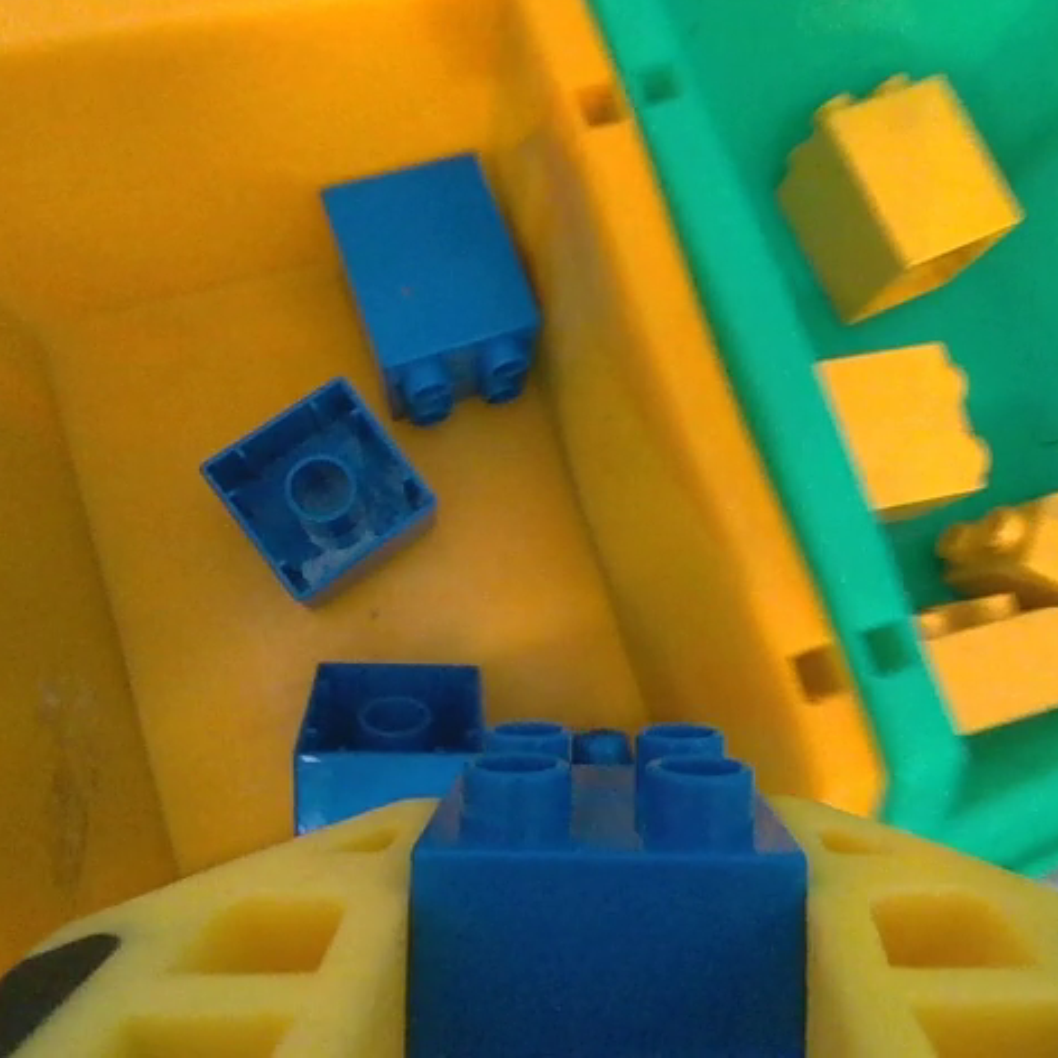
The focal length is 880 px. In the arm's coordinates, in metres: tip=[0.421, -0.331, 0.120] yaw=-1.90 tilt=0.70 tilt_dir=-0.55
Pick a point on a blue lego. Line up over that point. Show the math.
Blue lego: at (608, 924)
Spot straight below the gripper: (603, 852)
Gap right in the picture ≈ -0.004 m
Gap up in the picture ≈ -0.003 m
Picture right, in the arm's axes = (cos(yaw), sin(yaw)) = (cos(-1.90), sin(-1.90)) = (-0.323, -0.946)
Picture up, in the arm's axes = (-sin(yaw), cos(yaw)) = (0.946, -0.323)
Move = gap right * picture right + gap up * picture up = -0.004 * (-0.323, -0.946) + (-0.003) * (0.946, -0.323) = (-0.002, 0.005) m
Goal = tip + move = (0.421, -0.331) + (-0.002, 0.005) = (0.419, -0.326) m
Length of the move = sqrt((-0.002)^2 + 0.005^2) = 0.005 m
Lined up before moving (within 0.02 m)? 0.005 < 0.02, so yes
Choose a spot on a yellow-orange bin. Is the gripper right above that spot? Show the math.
Yellow-orange bin: at (135, 119)
Spot straight below the gripper: (603, 852)
Gap right in the picture ≈ -0.067 m
Gap up in the picture ≈ 0.104 m
Picture right, in the arm's axes = (cos(yaw), sin(yaw)) = (cos(-1.90), sin(-1.90)) = (-0.323, -0.946)
Picture up, in the arm's axes = (-sin(yaw), cos(yaw)) = (0.946, -0.323)
Move = gap right * picture right + gap up * picture up = -0.067 * (-0.323, -0.946) + 0.104 * (0.946, -0.323) = (0.120, 0.030) m
Goal = tip + move = (0.421, -0.331) + (0.120, 0.030) = (0.541, -0.301) m
Length of the move = sqrt(0.120^2 + 0.030^2) = 0.124 m
Lined up (within 0.02 m)? 0.124 >= 0.02, so no
